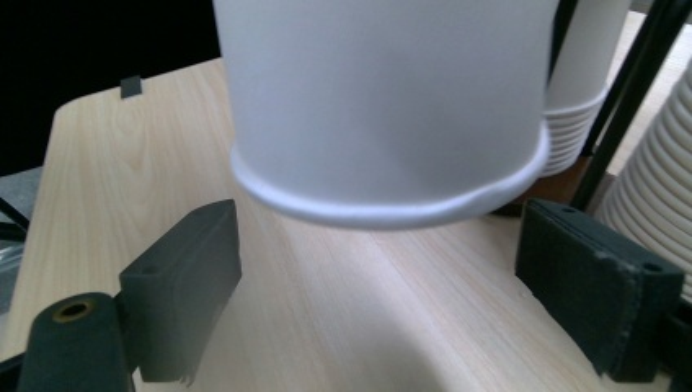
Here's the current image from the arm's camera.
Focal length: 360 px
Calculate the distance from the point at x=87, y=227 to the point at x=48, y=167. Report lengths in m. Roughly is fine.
0.10 m
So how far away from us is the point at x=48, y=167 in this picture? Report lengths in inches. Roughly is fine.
11 in
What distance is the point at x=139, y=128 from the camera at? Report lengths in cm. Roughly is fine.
31 cm
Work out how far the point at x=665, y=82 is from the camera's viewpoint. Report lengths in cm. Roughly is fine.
28 cm
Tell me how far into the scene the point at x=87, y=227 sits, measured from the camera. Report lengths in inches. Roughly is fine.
9 in
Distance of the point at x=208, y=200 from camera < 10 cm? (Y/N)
N
